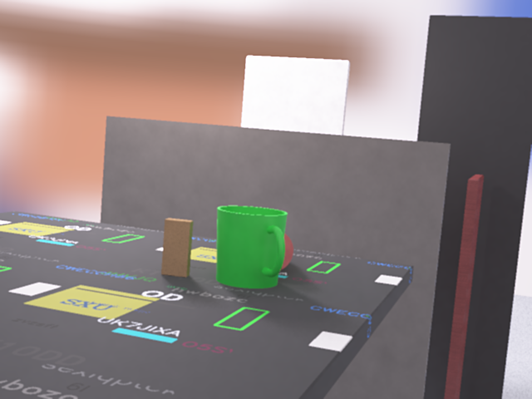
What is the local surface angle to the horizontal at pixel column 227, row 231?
87 deg
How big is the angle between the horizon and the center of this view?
6 deg
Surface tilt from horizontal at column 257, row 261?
86 deg
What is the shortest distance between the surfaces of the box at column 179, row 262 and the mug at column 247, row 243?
0.035m
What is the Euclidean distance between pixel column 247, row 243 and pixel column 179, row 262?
0.109m
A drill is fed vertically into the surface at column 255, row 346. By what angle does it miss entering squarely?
0 deg
